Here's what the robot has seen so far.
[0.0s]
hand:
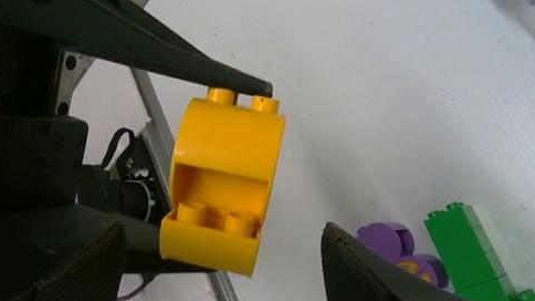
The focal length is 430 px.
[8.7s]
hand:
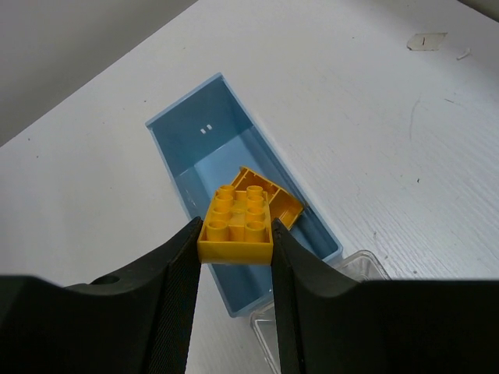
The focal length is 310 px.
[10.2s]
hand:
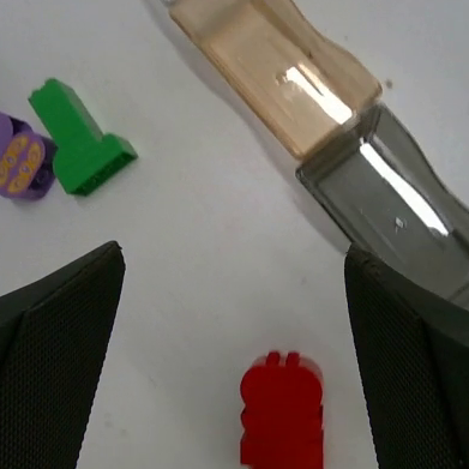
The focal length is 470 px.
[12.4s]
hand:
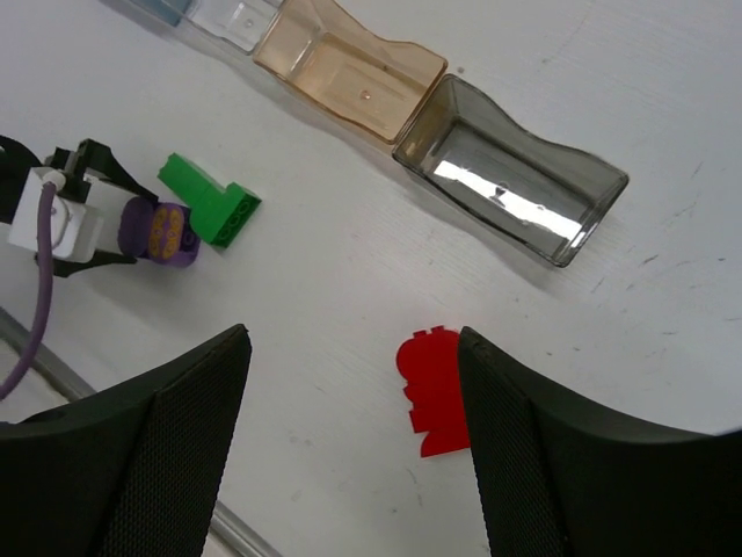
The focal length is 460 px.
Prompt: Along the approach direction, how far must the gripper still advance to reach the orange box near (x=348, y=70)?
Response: 0.365 m.

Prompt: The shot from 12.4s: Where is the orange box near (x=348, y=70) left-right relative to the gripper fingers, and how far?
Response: Left 0.019 m.

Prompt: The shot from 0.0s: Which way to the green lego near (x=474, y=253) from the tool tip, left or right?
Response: Right.

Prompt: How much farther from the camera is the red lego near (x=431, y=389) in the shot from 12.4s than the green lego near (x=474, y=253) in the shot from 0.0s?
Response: 0.054 m.

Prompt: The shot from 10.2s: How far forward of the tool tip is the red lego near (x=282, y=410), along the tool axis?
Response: 0.020 m.

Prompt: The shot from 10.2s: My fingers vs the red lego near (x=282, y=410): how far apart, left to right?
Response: Right 0.029 m.

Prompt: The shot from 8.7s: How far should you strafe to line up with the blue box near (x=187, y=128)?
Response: Left 0.049 m.

